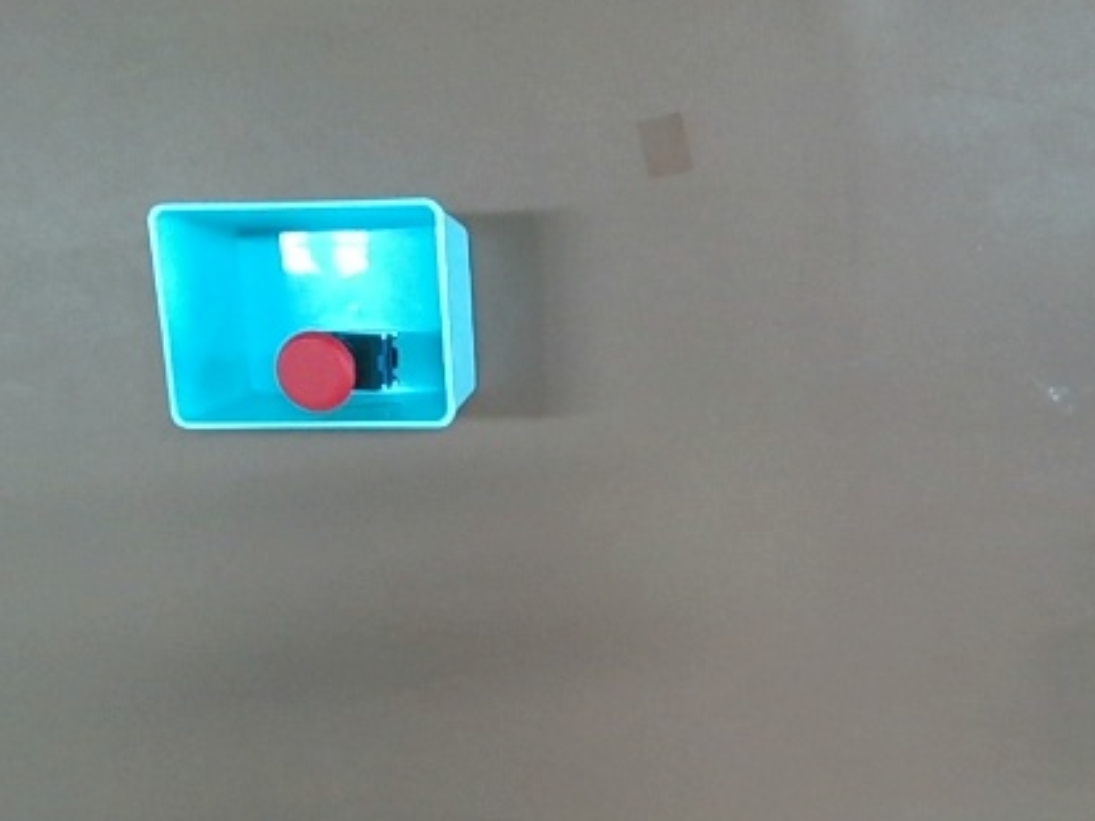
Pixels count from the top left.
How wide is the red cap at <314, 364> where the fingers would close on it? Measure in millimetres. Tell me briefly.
The red cap at <314, 364>: about 37 mm.

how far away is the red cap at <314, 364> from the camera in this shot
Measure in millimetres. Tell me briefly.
Somewhere near 490 mm.

